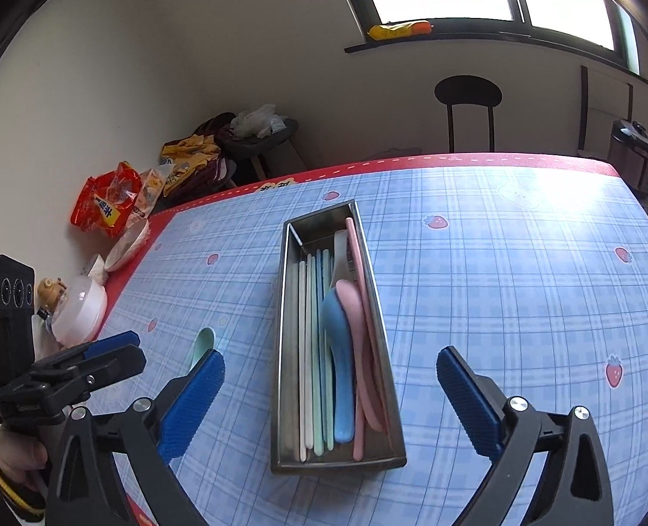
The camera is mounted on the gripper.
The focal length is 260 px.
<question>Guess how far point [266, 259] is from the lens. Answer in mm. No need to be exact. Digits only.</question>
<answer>366</answer>
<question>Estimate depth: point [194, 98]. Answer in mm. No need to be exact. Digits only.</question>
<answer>1019</answer>
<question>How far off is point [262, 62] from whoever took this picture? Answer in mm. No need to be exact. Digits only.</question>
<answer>895</answer>
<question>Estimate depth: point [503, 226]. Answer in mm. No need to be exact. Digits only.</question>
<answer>259</answer>
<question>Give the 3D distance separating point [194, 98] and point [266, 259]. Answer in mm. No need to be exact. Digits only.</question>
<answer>1196</answer>
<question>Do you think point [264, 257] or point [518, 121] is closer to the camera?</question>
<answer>point [264, 257]</answer>
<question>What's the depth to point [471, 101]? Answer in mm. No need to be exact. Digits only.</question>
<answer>680</answer>
